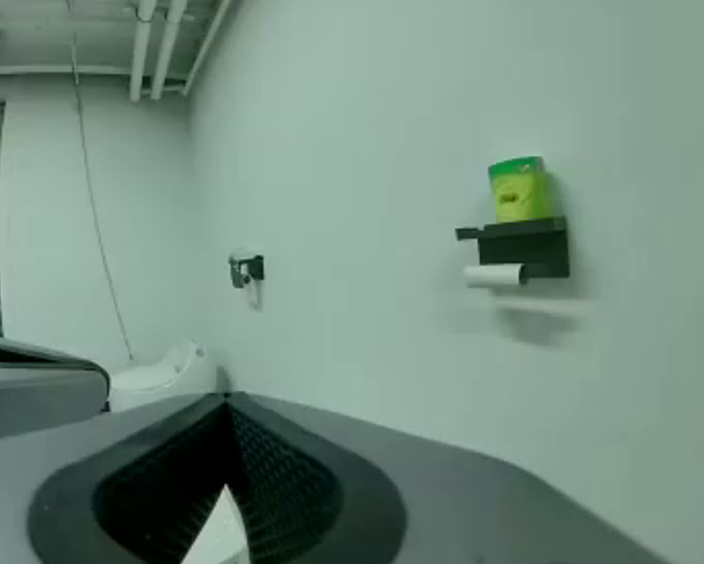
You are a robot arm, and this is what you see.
### If you measured straight from the surface at x=472, y=353 to the surface at x=381, y=497 with a ruler, what would you get in millimetres? Just the number.
660

### Compute the depth of the surface at x=359, y=301 in camera coordinates. Measure in millimetres. Just the number.
902

### does the camera sit more than 3000 mm from the surface at x=62, y=303
No

### I'm checking: the surface at x=359, y=66 further than 400 mm from the camera?
Yes

### Could you work out the distance between the surface at x=101, y=145 and the surface at x=120, y=178 in millimetres? Just the number.
301

### From where the camera is, is the surface at x=120, y=178 the more distant one compared to the surface at x=381, y=497?
Yes

### From the camera, how far is the surface at x=472, y=353 in millimetres? Just the number.
668

### What's the spatial distance between the surface at x=359, y=66 and the surface at x=62, y=303 in millimetres? Just the number.
2148

